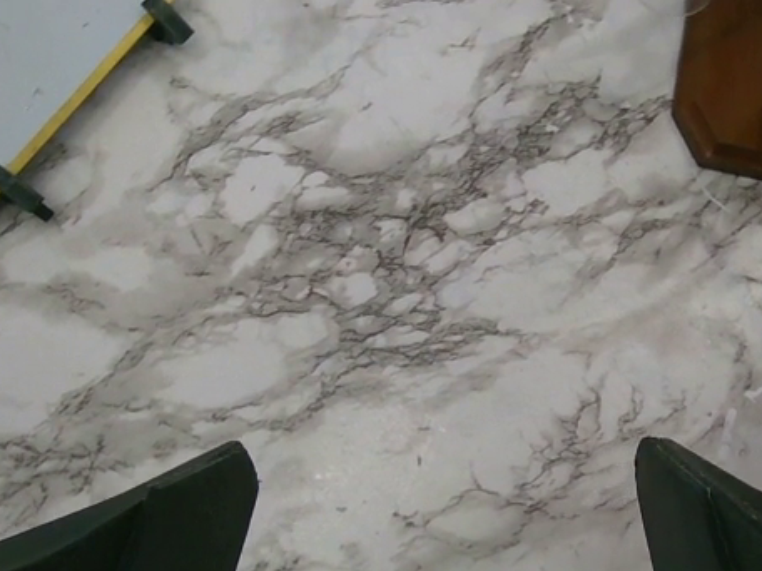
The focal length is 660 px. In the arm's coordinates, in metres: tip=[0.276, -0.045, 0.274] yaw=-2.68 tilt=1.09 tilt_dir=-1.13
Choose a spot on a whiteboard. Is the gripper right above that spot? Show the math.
Whiteboard: pixel (29, 34)
Where the gripper would land: (449, 491)
Gap right in the picture ~ -0.255 m
Gap up in the picture ~ 0.273 m
Picture right, in the arm's axes = (cos(yaw), sin(yaw)) = (cos(-2.68), sin(-2.68)) = (-0.895, -0.445)
Picture up, in the arm's axes = (-sin(yaw), cos(yaw)) = (0.445, -0.895)
Move = gap right * picture right + gap up * picture up = -0.255 * (-0.895, -0.445) + 0.273 * (0.445, -0.895) = (0.350, -0.131) m
Target = tip + move = (0.276, -0.045) + (0.350, -0.131) = (0.626, -0.176) m
Length of the move = sqrt(0.350**2 + (-0.131)**2) = 0.374 m
Lined up (within 0.02 m)? 0.374 >= 0.02, so no
